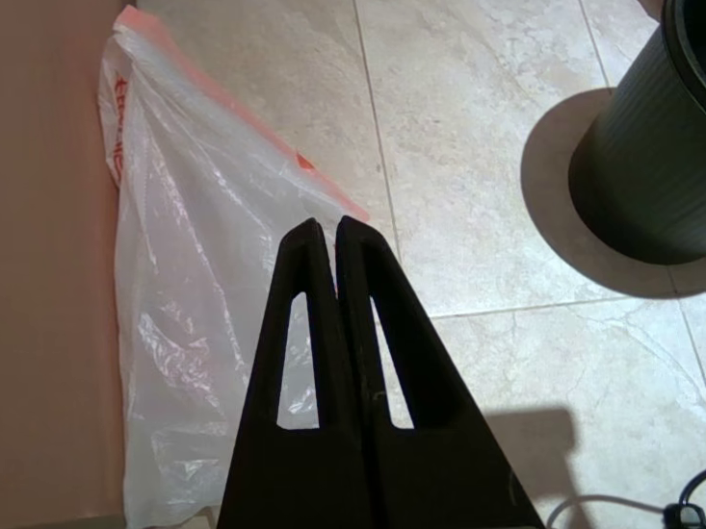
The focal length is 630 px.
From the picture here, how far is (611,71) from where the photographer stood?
2.852 ft

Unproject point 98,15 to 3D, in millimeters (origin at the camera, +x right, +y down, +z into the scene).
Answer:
(-247, -241, 586)

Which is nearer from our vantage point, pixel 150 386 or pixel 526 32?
pixel 150 386

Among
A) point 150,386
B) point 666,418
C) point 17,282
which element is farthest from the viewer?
point 666,418

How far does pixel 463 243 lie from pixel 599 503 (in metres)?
0.308

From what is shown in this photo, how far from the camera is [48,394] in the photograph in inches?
13.77

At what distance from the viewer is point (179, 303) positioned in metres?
0.498

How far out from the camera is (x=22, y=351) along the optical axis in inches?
12.70

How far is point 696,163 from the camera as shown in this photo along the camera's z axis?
0.579 m

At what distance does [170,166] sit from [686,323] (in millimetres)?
594

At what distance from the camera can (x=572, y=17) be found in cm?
88.4

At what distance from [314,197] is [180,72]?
0.182m

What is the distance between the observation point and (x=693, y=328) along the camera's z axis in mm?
755

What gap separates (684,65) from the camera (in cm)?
52.8

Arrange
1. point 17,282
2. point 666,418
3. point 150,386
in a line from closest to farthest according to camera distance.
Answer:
point 17,282 → point 150,386 → point 666,418

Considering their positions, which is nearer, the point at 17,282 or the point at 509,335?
the point at 17,282

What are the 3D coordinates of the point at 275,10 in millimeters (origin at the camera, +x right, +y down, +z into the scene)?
(-106, -341, 841)

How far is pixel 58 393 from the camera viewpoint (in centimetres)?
36.4

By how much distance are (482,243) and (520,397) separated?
179mm

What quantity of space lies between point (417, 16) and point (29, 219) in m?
0.650

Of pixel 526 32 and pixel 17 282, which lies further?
pixel 526 32

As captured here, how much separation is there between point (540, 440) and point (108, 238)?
1.609ft

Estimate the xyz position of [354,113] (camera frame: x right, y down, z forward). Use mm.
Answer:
(-1, -188, 798)
